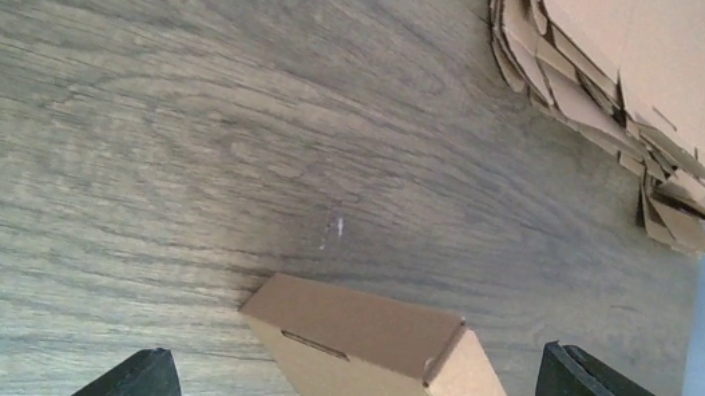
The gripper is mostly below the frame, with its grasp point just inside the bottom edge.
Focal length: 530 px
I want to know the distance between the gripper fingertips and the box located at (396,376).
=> 102 mm
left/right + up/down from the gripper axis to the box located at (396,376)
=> right by 14 mm, then down by 71 mm
